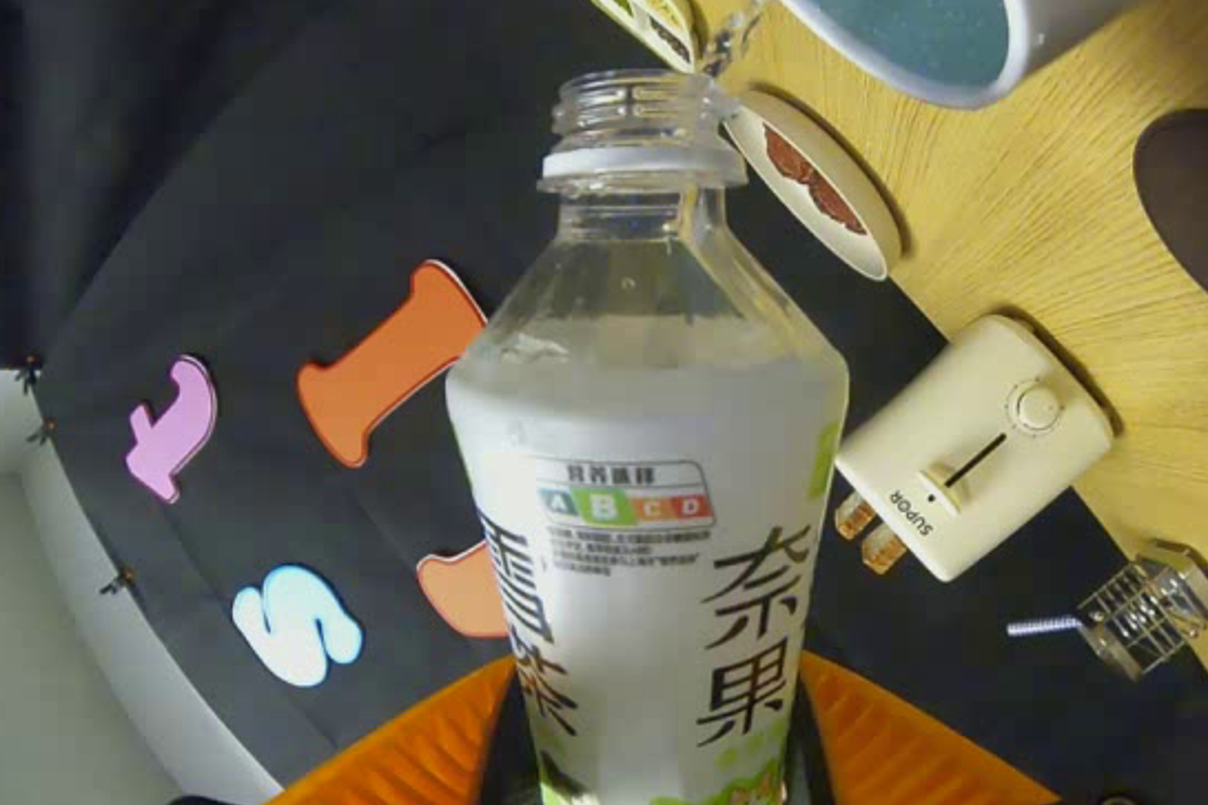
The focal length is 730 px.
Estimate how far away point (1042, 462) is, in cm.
35.2
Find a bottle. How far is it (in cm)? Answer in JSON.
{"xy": [654, 573], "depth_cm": 8.9}
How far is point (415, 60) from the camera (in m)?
0.85
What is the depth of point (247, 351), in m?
0.90
